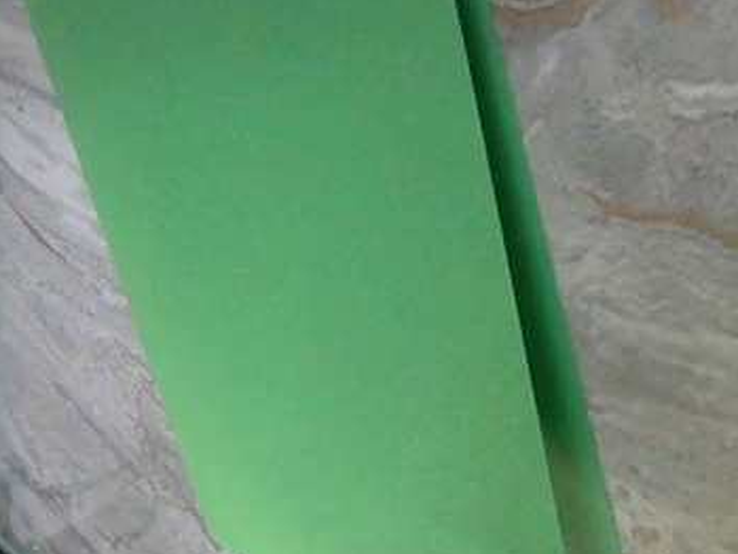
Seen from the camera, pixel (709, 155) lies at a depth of 2.5 in.
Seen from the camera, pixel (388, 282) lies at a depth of 4.1 in.
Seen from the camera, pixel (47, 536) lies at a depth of 13.5 in.
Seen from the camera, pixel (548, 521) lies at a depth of 3.8 in.
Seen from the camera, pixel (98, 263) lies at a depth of 7.1 in.
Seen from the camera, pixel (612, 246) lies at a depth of 3.0 in.
